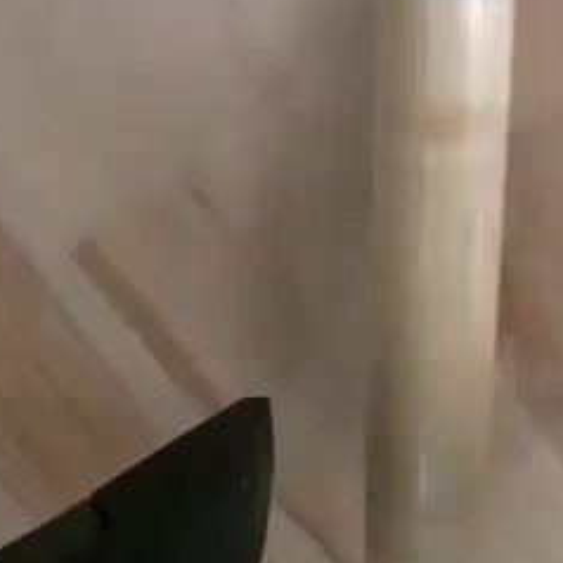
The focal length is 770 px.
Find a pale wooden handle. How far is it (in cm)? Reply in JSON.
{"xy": [445, 46], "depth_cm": 9.1}
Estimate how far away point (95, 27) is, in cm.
10.7
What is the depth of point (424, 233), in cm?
9.5
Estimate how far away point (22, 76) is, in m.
0.111
